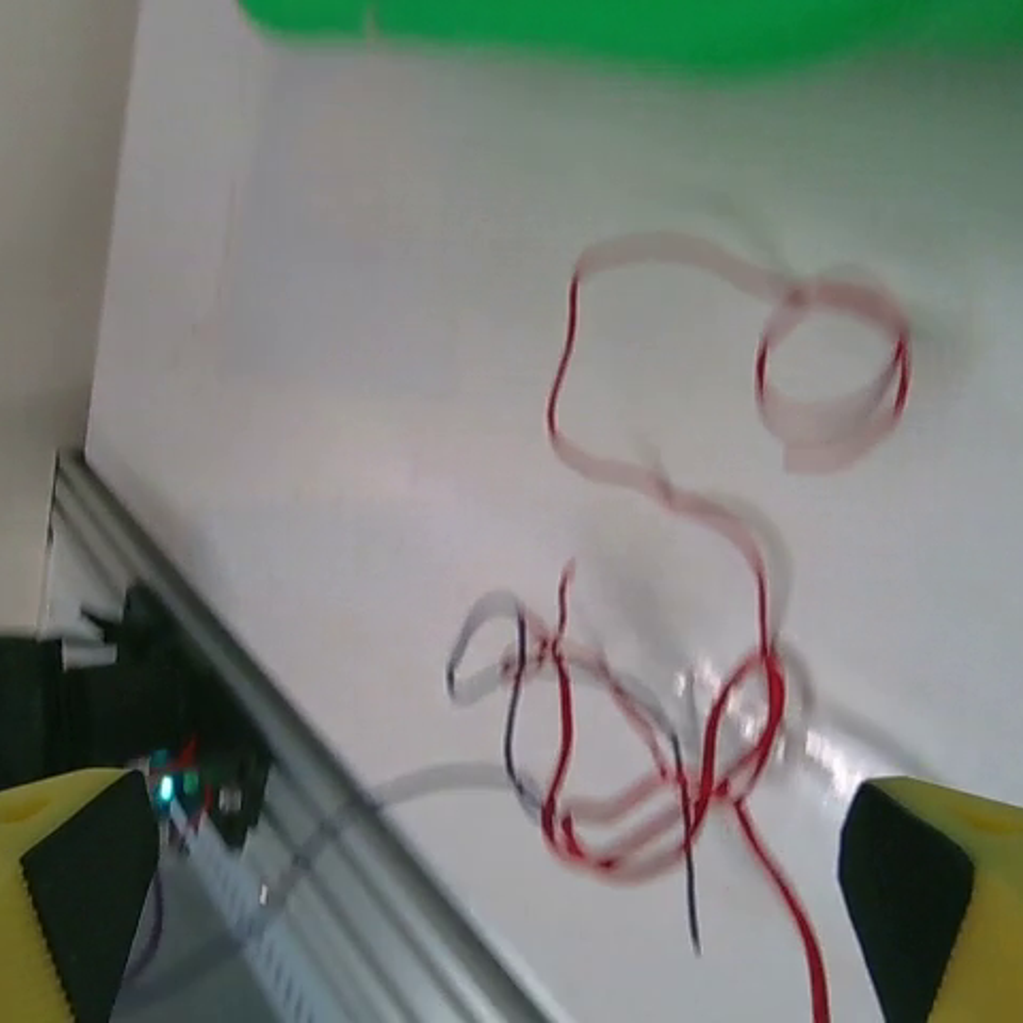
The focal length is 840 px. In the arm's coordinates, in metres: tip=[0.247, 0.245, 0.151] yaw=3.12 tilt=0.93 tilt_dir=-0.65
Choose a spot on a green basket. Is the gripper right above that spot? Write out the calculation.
Green basket: at (597, 37)
Spot straight below the gripper: (946, 674)
Error right in the image ~ -0.022 m
Error up in the image ~ 0.116 m
Image right, in the arm's axes = (cos(yaw), sin(yaw)) = (cos(3.12), sin(3.12)) = (-1.000, 0.022)
Image up, in the arm's axes = (-sin(yaw), cos(yaw)) = (-0.022, -1.000)
Move = error right * image right + error up * image up = -0.022 * (-1.000, 0.022) + 0.116 * (-0.022, -1.000) = (0.019, -0.116) m
Goal = tip + move = (0.247, 0.245) + (0.019, -0.116) = (0.266, 0.129) m
Length of the move = sqrt(0.019**2 + (-0.116)**2) = 0.118 m
Lined up (within 0.02 m)? 0.118 >= 0.02, so no
